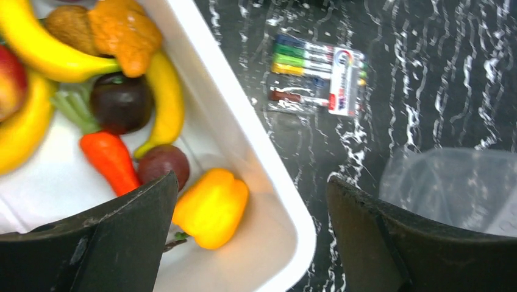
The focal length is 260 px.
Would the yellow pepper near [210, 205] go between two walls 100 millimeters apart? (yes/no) Yes.
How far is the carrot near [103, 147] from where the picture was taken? Approximately 268 millimeters.
